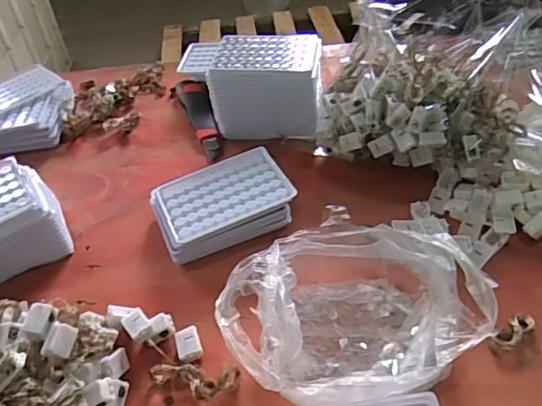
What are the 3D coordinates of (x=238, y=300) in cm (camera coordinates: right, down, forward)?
(-2.8, 8.5, 44.1)

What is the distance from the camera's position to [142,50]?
2.295 meters

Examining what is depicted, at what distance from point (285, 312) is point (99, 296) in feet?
0.674

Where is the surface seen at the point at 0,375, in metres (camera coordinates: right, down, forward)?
(-0.194, 0.124, 0.367)

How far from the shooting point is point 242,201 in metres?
0.521

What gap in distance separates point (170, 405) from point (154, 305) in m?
0.102

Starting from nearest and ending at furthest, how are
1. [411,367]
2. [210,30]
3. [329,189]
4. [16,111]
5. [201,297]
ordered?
[411,367] < [201,297] < [329,189] < [16,111] < [210,30]

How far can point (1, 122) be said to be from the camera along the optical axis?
2.216ft

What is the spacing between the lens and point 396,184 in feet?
1.893

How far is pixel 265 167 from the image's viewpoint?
0.556 metres

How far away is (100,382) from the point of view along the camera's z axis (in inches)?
15.42

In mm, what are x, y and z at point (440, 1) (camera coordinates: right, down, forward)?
(180, -214, 543)

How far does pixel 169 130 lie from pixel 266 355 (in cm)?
39.3

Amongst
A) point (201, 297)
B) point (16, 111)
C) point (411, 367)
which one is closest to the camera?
point (411, 367)

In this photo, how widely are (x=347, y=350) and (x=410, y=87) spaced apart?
27.0 centimetres

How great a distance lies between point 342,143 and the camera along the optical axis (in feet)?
1.914

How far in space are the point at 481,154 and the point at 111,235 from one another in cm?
40.4

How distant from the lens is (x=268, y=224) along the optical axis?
0.529 meters

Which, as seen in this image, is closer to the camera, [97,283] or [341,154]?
[97,283]

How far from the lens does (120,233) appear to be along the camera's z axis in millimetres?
564

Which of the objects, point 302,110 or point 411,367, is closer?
point 411,367

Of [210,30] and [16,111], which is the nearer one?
[16,111]

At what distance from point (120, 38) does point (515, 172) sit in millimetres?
2098
